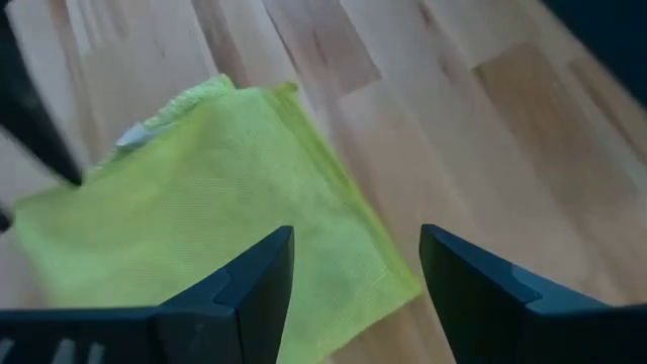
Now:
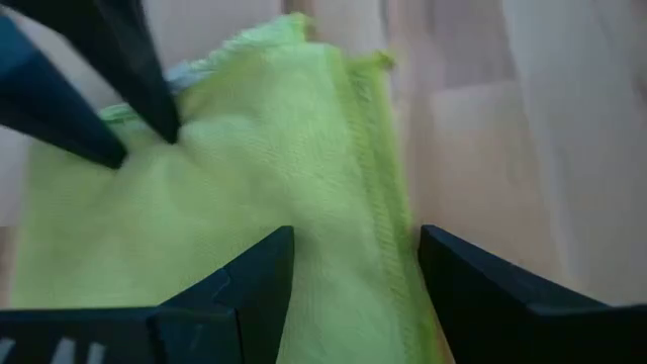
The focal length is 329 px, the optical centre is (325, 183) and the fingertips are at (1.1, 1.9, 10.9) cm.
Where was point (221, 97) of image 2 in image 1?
[190, 139]
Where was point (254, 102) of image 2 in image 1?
[221, 136]
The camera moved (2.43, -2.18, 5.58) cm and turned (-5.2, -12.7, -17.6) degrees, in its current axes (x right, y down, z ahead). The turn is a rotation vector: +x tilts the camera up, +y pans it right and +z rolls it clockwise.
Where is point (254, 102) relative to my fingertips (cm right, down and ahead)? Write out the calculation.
Match in image 1: (221, 136)
Lens distortion: small
Without the rotation = (221, 136) rotated by (5.2, 12.7, 17.6) degrees = (318, 90)
Parallax in x = 318 − 254 = 64 px
Pixels from centre = 318 − 325 = -7 px
Depth = (focal length × move right − pixels from centre × move ahead) ÷ parallax = (329 × 2.43 − (-7) × 5.58) ÷ 64 = (799.47 − (-39.06)) ÷ 64 = 838.53 ÷ 64 = 13.1 cm
Right of the camera = (x − centre x) × depth ÷ focal length = (254 − 325) × 13.1 ÷ 329 = -2.8 cm
Down from the camera = (y − centre y) × depth ÷ focal length = (102 − 183) × 13.1 ÷ 329 = -3.2 cm
From the fingertips = (right, down, depth) − fingertips = (-2.8, -3.2, 13.1) − (1.1, 1.9, 10.9) = (-3.9, -5.1, 2.2) cm
Is that point where the fingertips would close? no
